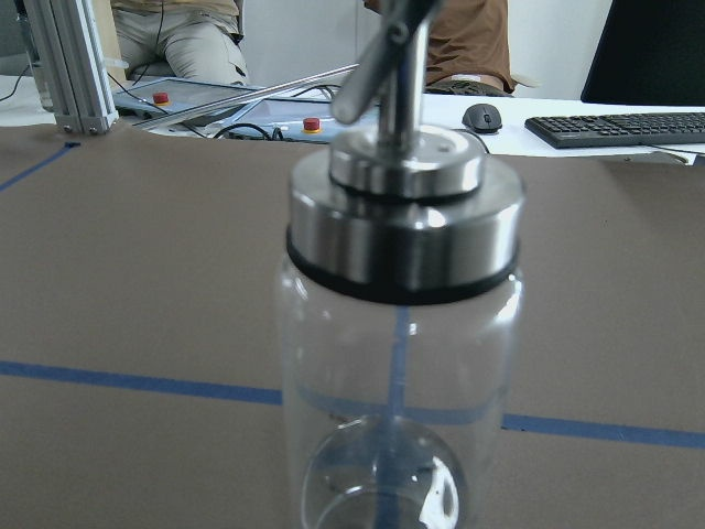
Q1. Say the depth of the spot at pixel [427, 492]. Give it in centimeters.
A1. 12.7

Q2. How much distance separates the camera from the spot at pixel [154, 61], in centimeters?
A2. 160.1

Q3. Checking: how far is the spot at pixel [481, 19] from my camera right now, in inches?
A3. 72.5

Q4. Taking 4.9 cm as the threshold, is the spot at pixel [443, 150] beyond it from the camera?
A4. yes

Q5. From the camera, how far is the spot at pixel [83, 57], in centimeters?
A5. 56.7

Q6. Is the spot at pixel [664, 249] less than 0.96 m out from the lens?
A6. yes

